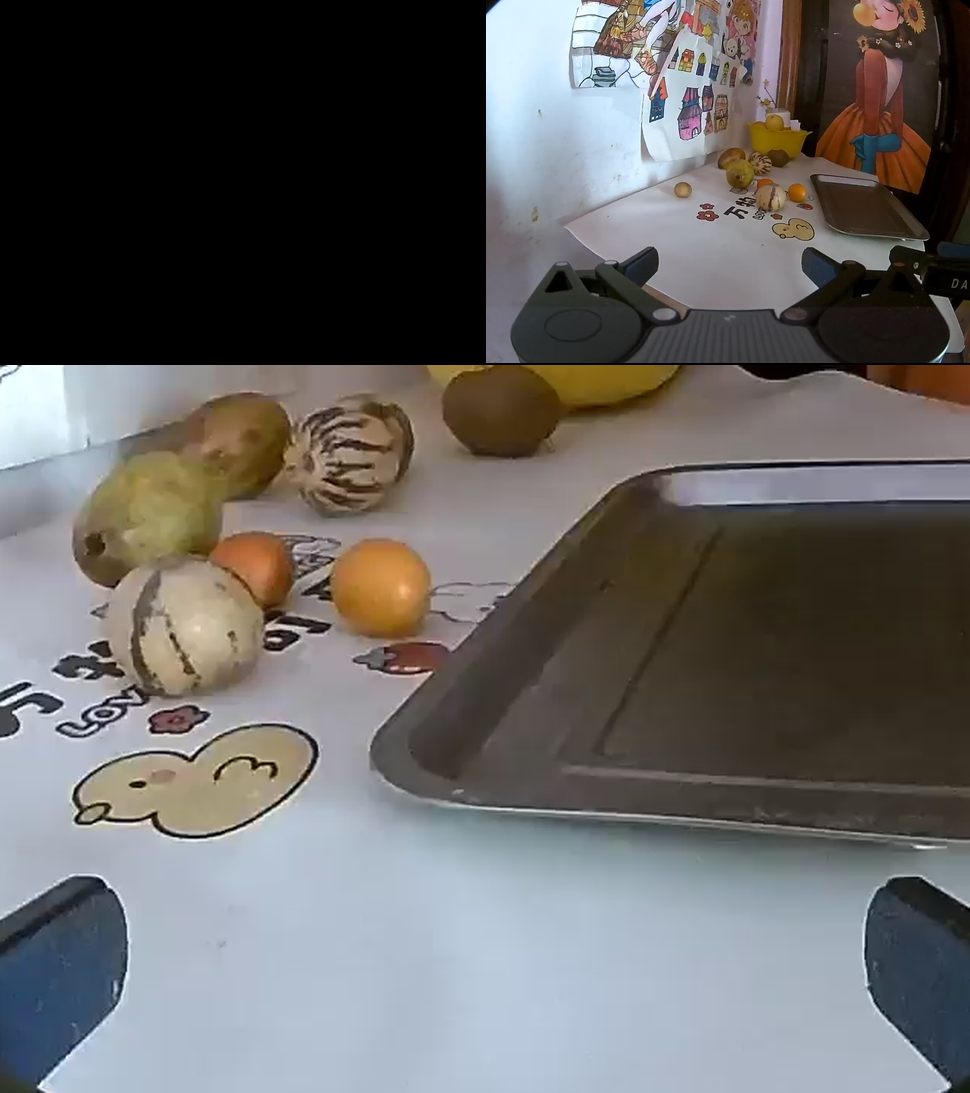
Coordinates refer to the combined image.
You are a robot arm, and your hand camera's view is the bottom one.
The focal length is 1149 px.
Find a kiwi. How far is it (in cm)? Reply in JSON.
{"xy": [503, 409], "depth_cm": 58.7}
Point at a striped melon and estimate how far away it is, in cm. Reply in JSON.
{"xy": [185, 626], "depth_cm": 33.9}
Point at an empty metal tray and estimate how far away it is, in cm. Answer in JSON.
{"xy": [789, 661], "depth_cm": 34.8}
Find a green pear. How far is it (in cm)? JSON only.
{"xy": [147, 515], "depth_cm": 41.6}
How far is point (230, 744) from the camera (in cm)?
32.2
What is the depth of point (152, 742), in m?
0.325
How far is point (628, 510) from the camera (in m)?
0.483
